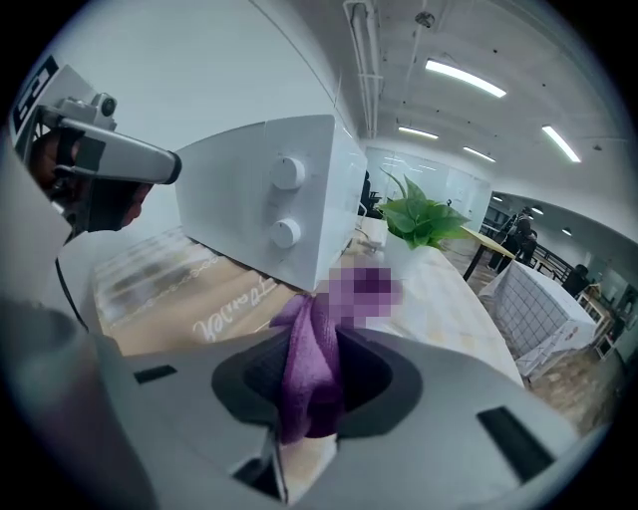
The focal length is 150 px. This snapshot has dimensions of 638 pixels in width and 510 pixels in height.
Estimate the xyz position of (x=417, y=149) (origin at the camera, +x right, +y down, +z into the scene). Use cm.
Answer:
(332.6, -342.7, 389.4)

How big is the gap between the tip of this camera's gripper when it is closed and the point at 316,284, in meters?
0.133

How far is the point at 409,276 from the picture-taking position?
32.2 cm

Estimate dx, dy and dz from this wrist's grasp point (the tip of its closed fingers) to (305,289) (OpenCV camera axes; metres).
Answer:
(-0.012, 0.007, 0.135)

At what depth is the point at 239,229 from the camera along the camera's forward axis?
10.00 inches

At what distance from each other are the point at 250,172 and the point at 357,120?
4867mm

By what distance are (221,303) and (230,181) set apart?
19.8 centimetres

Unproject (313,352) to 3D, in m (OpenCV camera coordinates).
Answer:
(-0.002, 0.058, 0.079)

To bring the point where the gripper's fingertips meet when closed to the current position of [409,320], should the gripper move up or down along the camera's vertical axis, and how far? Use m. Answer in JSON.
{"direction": "down", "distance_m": 0.060}

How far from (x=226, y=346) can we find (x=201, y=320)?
161 mm

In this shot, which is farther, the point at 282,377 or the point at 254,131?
the point at 254,131

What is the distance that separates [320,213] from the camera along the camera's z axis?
0.587ft

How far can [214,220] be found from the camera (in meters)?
0.280

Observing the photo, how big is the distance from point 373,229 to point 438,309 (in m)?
0.450

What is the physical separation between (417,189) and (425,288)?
217mm

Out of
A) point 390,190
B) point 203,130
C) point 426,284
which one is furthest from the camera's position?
point 390,190

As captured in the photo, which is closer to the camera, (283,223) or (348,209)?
(283,223)

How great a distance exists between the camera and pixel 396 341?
0.069 m

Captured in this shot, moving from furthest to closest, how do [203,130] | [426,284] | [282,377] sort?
[203,130], [426,284], [282,377]

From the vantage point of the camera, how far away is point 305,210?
185mm

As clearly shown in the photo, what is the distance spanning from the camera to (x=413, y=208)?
25.1cm

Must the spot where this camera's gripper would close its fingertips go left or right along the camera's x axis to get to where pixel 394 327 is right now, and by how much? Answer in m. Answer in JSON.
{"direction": "right", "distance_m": 0.125}

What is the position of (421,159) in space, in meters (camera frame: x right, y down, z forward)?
(3.478, -3.111, 3.982)

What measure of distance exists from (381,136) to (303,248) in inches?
233.89

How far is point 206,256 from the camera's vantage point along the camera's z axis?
0.306 m

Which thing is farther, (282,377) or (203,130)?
(203,130)

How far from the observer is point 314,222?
187 millimetres
